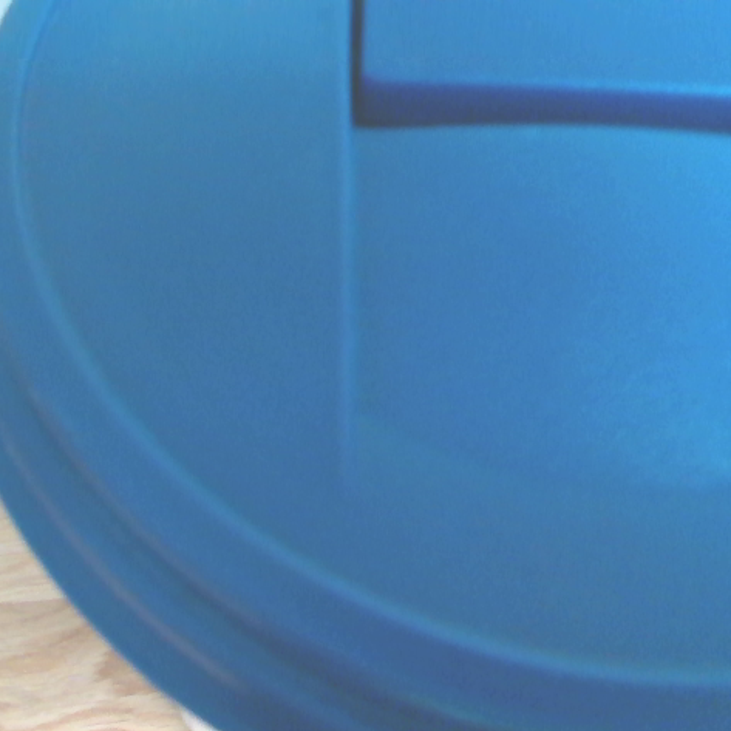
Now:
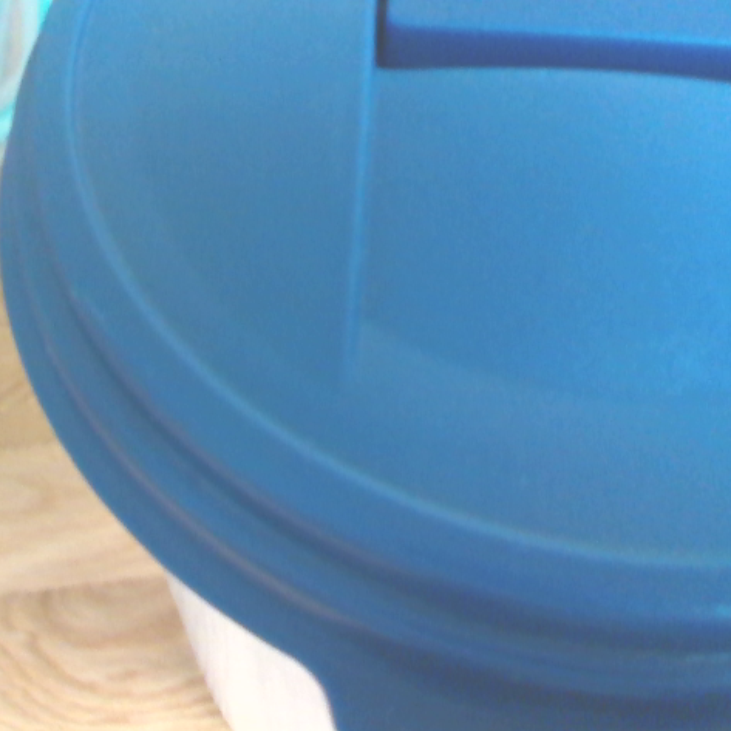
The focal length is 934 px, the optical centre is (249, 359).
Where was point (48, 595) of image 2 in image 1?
out of view
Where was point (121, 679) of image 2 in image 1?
out of view
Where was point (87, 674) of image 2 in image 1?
out of view
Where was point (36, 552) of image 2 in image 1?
out of view
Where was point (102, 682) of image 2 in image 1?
out of view
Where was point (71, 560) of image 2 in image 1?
out of view
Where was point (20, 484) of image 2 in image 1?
out of view
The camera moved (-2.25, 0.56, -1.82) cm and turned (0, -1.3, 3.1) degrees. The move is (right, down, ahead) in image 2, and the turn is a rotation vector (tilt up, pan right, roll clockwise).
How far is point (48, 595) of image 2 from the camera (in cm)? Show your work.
In image 1: out of view, so can't triangulate
Depth ≈ 30.0 cm
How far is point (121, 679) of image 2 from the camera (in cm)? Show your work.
In image 1: out of view, so can't triangulate
Depth ≈ 28.8 cm
